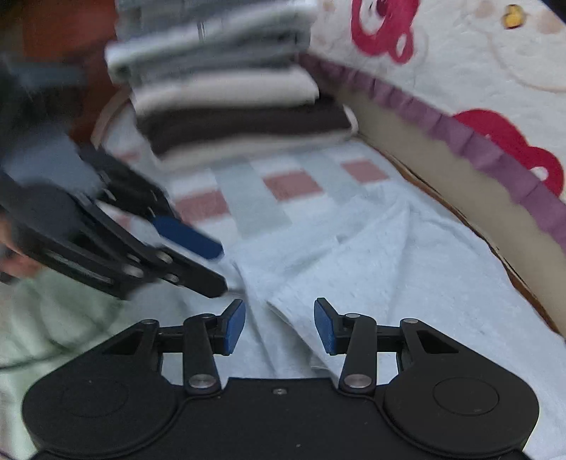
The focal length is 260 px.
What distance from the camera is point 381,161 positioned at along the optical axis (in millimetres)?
398

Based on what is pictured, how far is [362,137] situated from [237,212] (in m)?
0.320

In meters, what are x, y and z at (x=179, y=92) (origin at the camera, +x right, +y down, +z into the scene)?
(-0.144, -0.220, 0.307)

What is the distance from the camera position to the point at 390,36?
11.60 inches

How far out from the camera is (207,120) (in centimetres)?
34.2

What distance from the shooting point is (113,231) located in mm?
109

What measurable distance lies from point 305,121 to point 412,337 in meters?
0.408

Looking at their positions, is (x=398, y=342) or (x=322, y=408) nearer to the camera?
(x=322, y=408)

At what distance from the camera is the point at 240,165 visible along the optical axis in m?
0.385

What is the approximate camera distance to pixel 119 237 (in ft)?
0.359

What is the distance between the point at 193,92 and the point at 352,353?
378 millimetres

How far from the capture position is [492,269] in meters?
0.227

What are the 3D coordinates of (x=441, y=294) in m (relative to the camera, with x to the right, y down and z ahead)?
(0.155, 0.047, 0.210)

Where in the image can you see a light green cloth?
(59,318)

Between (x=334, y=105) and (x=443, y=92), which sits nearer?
(x=443, y=92)

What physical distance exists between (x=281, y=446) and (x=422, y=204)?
34.3 cm

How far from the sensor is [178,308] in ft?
0.690

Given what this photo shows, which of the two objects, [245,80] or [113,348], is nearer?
[113,348]
